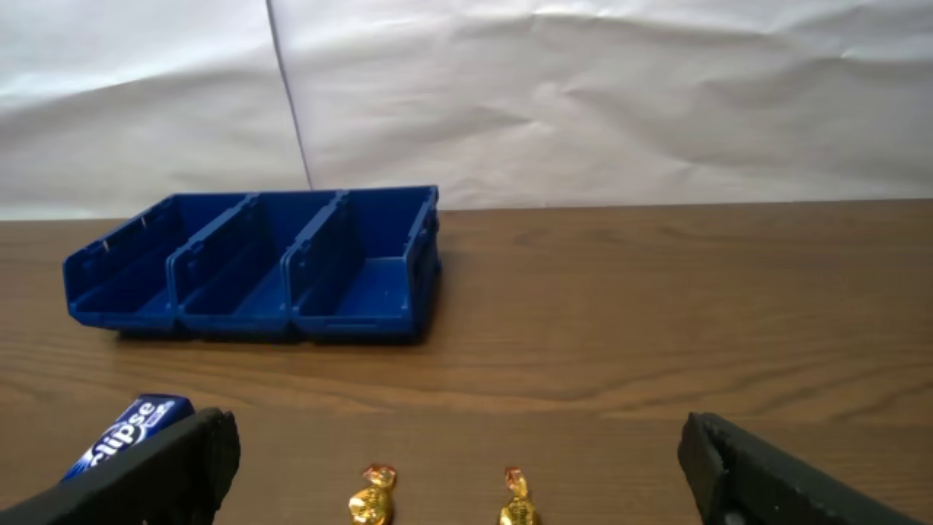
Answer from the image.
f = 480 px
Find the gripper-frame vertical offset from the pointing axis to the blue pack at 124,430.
down by 16.0 cm
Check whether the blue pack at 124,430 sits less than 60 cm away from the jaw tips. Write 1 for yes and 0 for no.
1
